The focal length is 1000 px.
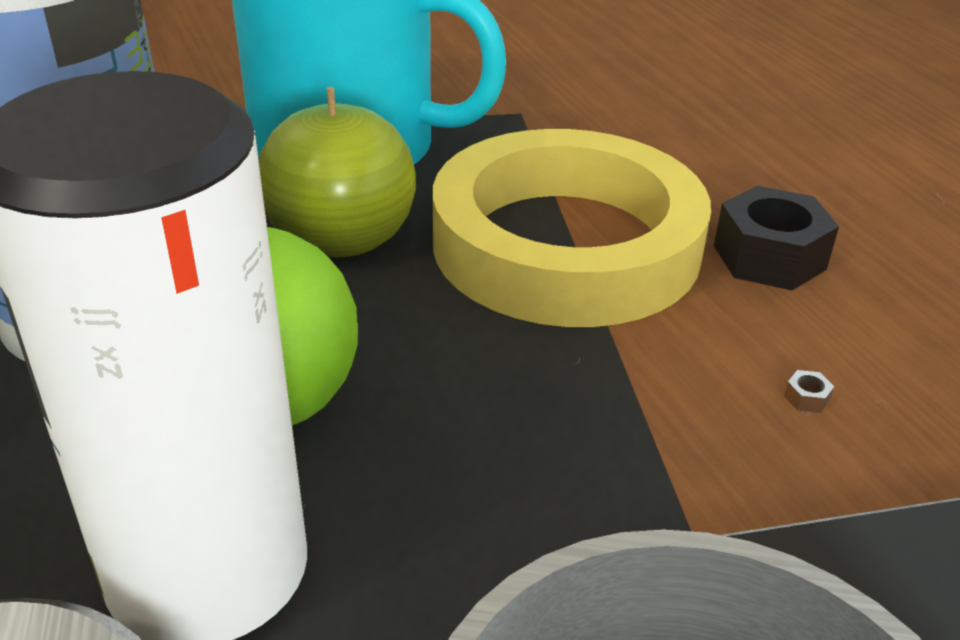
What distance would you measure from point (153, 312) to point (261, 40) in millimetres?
247

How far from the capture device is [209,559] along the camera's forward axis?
0.230 metres

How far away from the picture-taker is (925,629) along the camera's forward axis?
253 millimetres

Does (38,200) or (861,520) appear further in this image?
(861,520)

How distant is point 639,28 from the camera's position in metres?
0.586

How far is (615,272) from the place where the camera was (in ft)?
1.139

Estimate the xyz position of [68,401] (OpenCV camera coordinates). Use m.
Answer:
(-0.082, 0.016, 0.200)

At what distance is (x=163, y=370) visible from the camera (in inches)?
7.65

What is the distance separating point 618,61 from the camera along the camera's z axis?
54.8 centimetres

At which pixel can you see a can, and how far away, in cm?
(155, 345), 19.0 cm

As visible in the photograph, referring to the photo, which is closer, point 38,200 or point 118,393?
point 38,200

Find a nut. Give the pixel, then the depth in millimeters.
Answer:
[812,385], 334 millimeters

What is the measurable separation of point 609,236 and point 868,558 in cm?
17.8

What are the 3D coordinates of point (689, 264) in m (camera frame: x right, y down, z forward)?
(0.077, -0.020, 0.368)

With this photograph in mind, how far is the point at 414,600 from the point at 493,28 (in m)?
0.241

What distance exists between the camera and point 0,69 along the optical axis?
0.888ft

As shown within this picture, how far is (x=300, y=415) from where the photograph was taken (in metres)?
0.296

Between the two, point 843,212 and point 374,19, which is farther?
point 843,212

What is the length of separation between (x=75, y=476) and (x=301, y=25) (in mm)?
231
